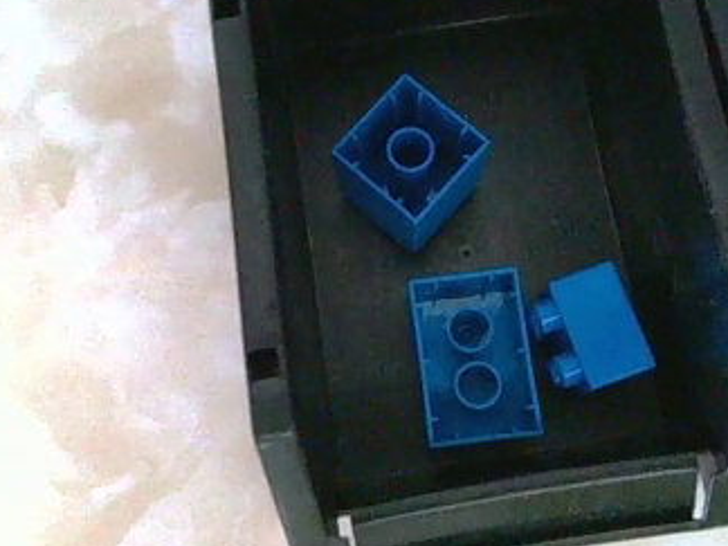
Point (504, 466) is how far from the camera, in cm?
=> About 26.6cm.
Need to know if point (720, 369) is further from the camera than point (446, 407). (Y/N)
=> N
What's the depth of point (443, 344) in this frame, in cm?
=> 25.9cm, roughly.
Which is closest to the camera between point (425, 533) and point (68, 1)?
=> Looks like point (425, 533).
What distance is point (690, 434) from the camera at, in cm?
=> Maybe 24.0cm.
